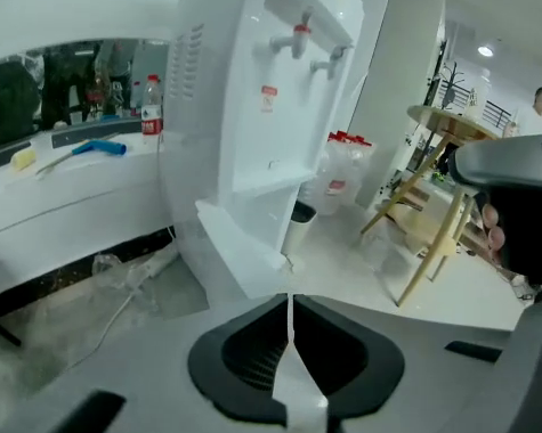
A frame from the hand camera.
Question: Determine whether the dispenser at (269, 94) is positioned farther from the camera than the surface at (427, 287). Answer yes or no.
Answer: No.

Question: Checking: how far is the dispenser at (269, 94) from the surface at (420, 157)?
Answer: 303.2 cm.

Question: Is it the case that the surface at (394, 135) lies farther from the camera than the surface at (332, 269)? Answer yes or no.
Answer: Yes.

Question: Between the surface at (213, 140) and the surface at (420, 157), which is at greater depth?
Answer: The surface at (420, 157).

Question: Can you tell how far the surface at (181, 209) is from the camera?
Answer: 40.1 cm.

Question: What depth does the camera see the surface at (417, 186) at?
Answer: 161.1 cm.

